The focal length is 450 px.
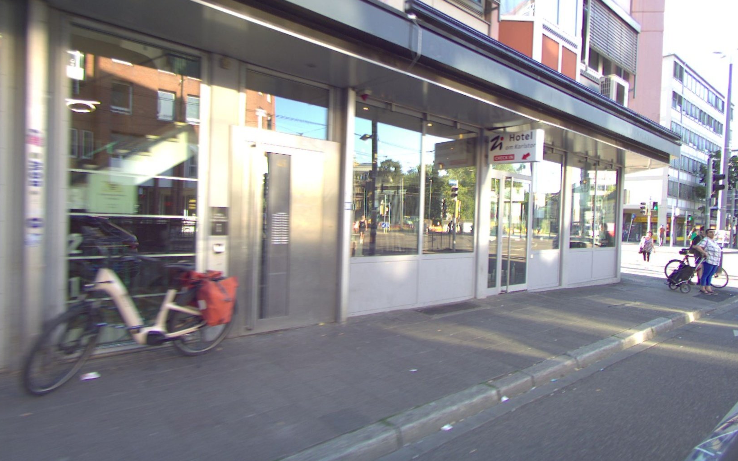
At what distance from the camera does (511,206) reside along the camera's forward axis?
337 inches

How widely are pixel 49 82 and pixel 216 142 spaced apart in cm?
152

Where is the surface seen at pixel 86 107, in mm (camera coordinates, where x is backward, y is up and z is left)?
(-8659, 2371, 5634)

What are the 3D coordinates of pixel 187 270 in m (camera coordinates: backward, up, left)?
(-4.20, -0.36, 1.74)

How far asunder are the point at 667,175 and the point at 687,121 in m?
7.43

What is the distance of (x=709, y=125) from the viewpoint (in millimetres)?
57960

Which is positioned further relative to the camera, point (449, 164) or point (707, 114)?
point (707, 114)

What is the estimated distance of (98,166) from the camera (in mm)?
4172

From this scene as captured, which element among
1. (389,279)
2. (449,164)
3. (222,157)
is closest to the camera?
(222,157)

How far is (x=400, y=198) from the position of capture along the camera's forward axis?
9094 millimetres

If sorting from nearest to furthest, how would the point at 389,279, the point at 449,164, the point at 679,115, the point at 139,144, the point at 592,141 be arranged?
the point at 139,144, the point at 389,279, the point at 449,164, the point at 592,141, the point at 679,115

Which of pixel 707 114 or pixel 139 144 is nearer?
pixel 139 144

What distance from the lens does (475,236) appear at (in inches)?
319

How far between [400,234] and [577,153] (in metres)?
4.78

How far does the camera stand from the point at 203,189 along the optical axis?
4691 mm

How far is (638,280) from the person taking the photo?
1244 centimetres

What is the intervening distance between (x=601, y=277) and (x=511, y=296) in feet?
15.6

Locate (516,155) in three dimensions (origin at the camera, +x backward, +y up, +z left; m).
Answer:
(-7.63, 1.22, -2.47)

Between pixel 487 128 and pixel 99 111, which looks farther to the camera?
pixel 99 111

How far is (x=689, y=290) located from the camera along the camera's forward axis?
448 inches

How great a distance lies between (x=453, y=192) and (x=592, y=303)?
122 inches

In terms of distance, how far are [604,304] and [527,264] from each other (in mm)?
1651

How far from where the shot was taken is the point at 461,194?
324 inches
